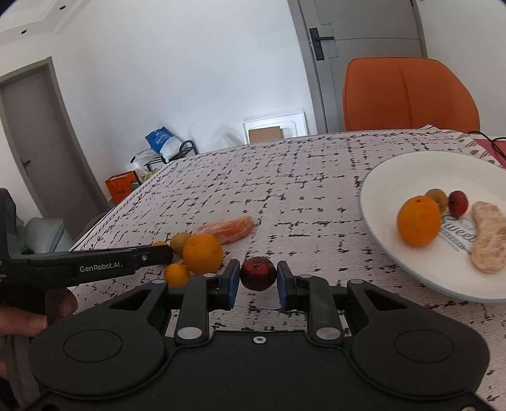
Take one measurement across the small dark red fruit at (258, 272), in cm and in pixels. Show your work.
True size ≈ 2.0 cm
Endpoints: (258, 256), (258, 291)
Size in pixels = 291 - 256 = 35 px
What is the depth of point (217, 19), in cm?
125.3
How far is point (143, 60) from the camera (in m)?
1.52
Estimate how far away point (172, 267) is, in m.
0.20
